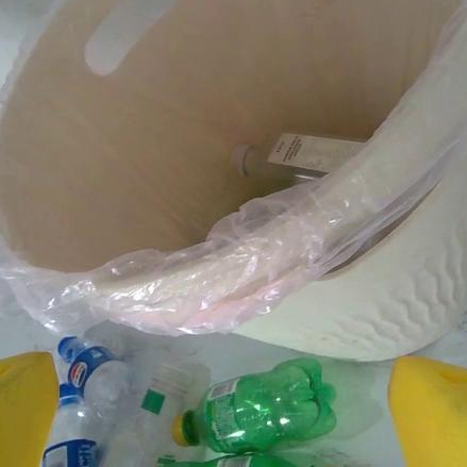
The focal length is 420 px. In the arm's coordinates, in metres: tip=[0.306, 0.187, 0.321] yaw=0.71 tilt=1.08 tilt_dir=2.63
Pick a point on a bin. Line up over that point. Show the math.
Bin: pixel (170, 62)
Spot straight below the gripper: (441, 442)
Offset right in the picture ≈ -0.099 m
Offset up in the picture ≈ 0.253 m
Picture right, in the arm's axes = (cos(yaw), sin(yaw)) = (cos(0.71), sin(0.71)) = (0.758, 0.652)
Picture up, in the arm's axes = (-sin(yaw), cos(yaw)) = (-0.652, 0.758)
Move = offset right × picture right + offset up × picture up = -0.099 × (0.758, 0.652) + 0.253 × (-0.652, 0.758) = (-0.240, 0.127) m
Goal = tip + move = (0.306, 0.187) + (-0.240, 0.127) = (0.066, 0.314) m
Length of the move = √((-0.240)² + 0.127²) = 0.272 m
Lined up already (within 0.02 m)? 0.272 ≥ 0.02, so no
